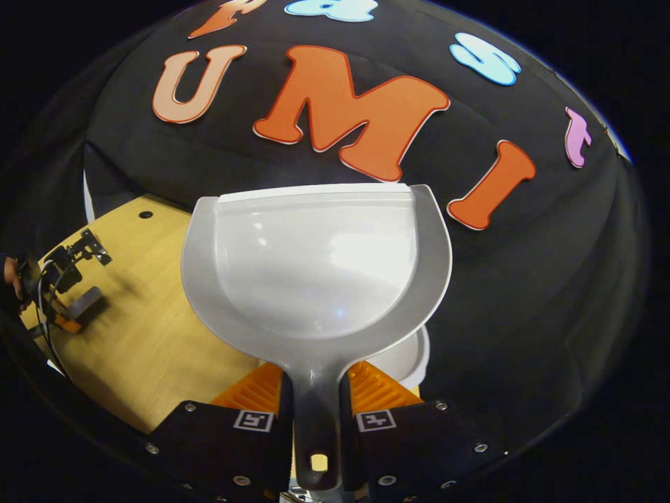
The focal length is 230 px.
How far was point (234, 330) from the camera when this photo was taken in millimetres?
129

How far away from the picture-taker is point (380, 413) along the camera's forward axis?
0.213 feet

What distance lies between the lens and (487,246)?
1.567ft

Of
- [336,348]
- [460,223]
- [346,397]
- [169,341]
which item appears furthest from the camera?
[460,223]

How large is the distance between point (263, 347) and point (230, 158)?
496mm

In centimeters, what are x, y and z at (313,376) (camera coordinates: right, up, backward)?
(-1.0, -8.0, -10.9)

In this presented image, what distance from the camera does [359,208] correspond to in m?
0.18

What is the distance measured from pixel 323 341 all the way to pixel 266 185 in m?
0.46

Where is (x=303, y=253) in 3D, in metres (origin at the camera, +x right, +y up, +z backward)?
(-0.024, -0.002, -0.171)

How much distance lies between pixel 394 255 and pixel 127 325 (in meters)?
0.52

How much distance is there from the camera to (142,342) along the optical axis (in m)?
0.28

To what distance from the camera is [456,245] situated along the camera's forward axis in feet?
1.64

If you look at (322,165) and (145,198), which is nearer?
(322,165)

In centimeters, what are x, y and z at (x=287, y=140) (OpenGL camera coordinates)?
(-9.2, 26.2, -40.2)

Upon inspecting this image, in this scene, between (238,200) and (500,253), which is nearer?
(238,200)

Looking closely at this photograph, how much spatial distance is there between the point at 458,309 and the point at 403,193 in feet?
1.86

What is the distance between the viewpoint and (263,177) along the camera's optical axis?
477mm

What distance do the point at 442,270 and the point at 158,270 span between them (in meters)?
0.60

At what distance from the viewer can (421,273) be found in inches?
6.24

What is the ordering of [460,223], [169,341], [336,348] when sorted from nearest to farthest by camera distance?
[336,348]
[169,341]
[460,223]

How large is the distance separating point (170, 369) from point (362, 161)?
595 mm

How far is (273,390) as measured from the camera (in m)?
0.09

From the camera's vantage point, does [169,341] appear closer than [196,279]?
No
